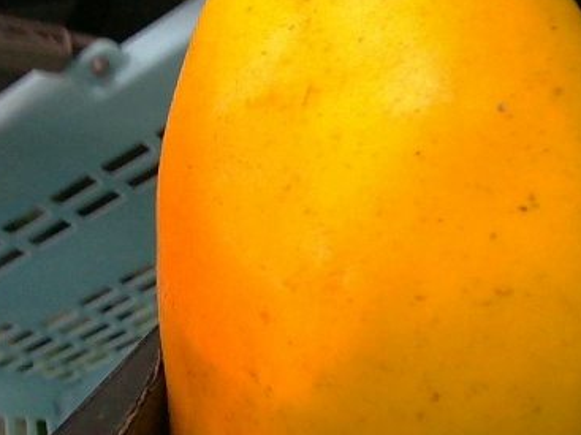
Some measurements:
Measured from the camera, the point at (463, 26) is 6.2 centimeters away.
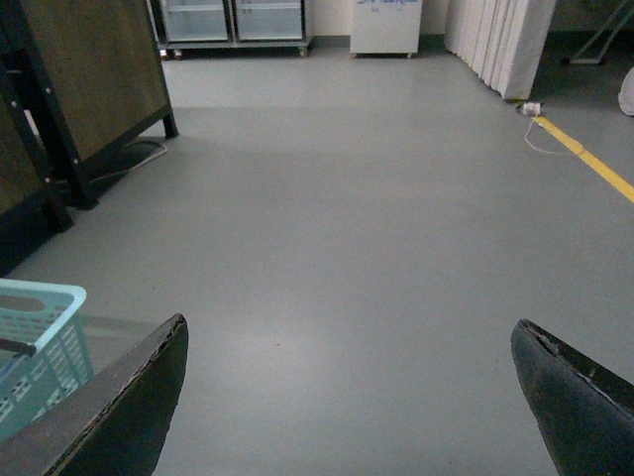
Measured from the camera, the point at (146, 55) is 150.2 centimeters away.
